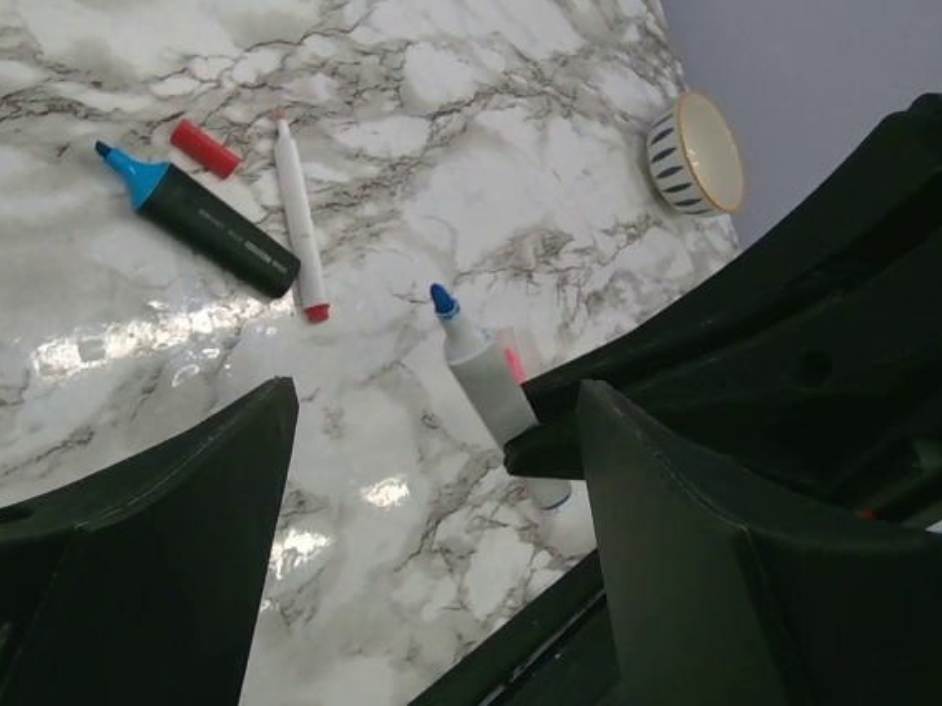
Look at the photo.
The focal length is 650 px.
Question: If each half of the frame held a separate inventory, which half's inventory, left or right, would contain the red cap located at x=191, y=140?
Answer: Left.

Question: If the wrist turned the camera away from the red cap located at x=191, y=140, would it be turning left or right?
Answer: Right.

